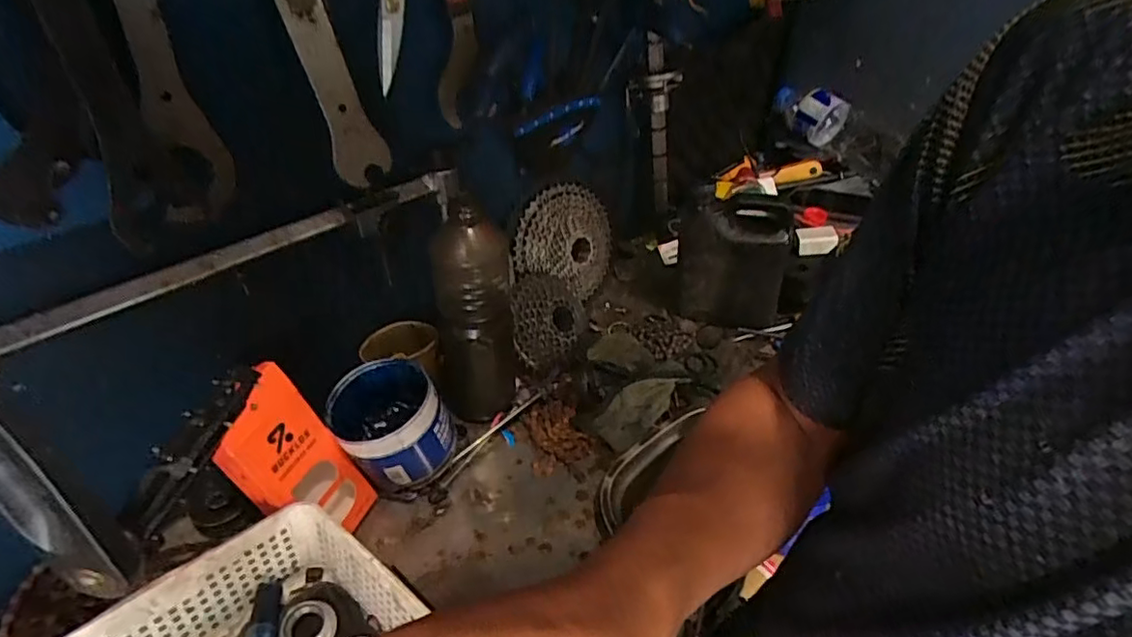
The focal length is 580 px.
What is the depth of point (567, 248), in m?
0.753
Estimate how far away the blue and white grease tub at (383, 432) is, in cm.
58.3
